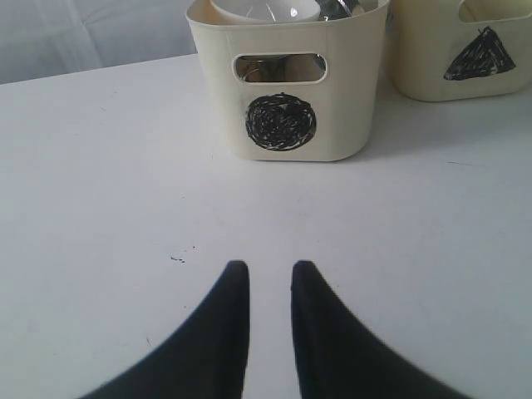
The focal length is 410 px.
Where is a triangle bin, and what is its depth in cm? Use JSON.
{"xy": [465, 50], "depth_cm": 45.0}
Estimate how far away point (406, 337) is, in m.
0.275
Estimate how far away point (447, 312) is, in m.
0.286
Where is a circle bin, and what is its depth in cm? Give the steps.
Position in the image: (287, 83)
Opposite edges: (206, 81), (376, 81)
Span in the image = 376 - 206 = 170 px
Physical span: about 15.9 cm
Depth = focal length * physical span / span in the image = 410 * 15.9 / 170 = 38.3 cm
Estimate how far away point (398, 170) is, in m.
0.416
